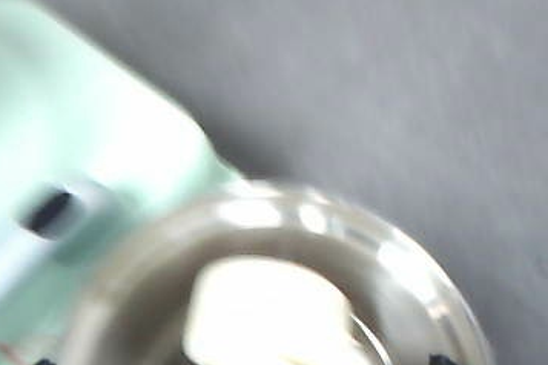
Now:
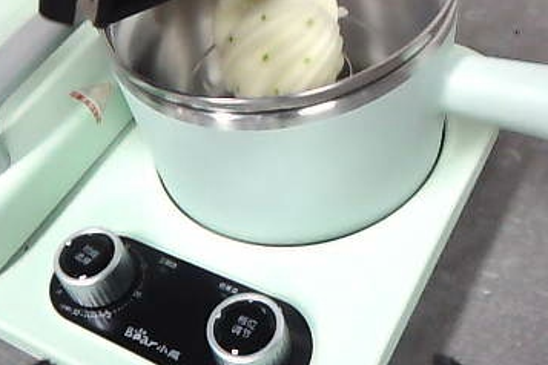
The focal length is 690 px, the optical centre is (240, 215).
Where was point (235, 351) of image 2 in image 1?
out of view
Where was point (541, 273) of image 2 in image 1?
out of view
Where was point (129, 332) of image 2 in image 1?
out of view
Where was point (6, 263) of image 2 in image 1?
out of view
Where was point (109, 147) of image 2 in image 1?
out of view
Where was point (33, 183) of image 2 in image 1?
out of view
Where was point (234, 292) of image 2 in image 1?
out of view
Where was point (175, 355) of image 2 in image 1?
out of view
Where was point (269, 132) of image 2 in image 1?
out of view
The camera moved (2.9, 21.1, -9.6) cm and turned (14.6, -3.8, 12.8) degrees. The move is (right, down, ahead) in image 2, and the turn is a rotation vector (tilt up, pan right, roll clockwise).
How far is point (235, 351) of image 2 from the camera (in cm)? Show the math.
Same point in image 1: out of view, so can't triangulate
Depth by eye ≈ 27.9 cm
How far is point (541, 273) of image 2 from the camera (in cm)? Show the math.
Same point in image 1: out of view, so can't triangulate
Depth by eye ≈ 35.9 cm
